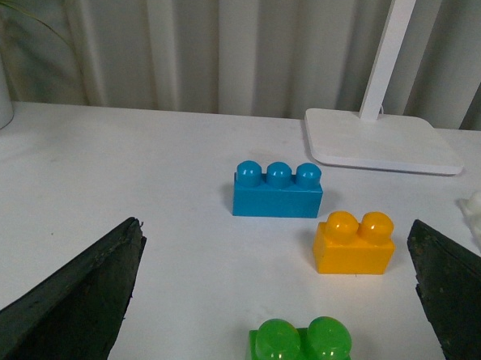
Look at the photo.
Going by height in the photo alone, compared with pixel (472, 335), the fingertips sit higher.
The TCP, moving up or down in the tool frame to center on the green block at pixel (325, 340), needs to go 12.1 cm down.
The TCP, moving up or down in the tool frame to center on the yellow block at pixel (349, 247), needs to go 13.3 cm down.
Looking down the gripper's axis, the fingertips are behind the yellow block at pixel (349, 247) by 13.3 cm.
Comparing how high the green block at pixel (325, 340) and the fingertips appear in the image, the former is lower.
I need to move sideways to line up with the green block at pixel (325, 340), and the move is 4.1 cm to the right.
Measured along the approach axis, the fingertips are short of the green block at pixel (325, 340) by 3.9 cm.
